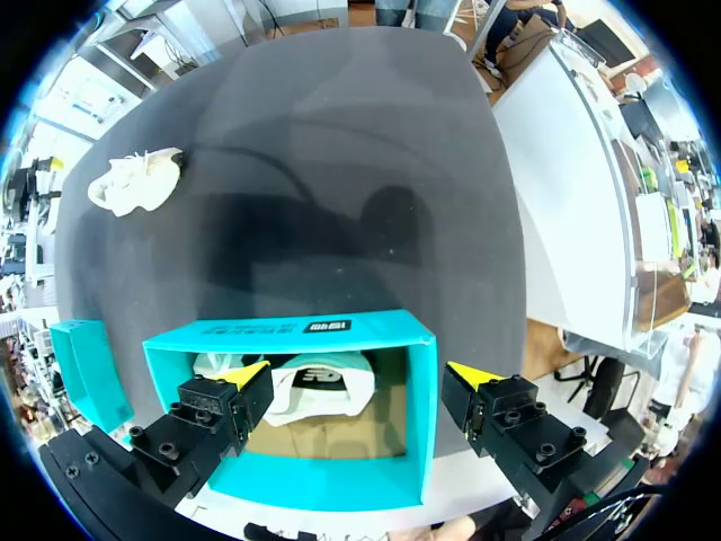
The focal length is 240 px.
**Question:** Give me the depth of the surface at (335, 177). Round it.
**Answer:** 35 centimeters

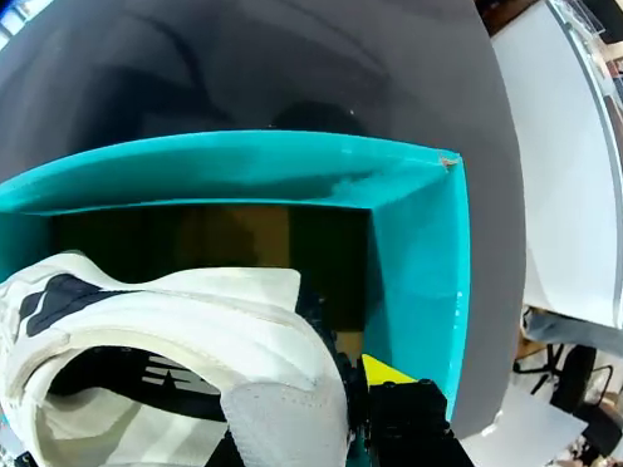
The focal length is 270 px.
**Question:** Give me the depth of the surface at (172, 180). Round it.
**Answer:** 14 centimeters

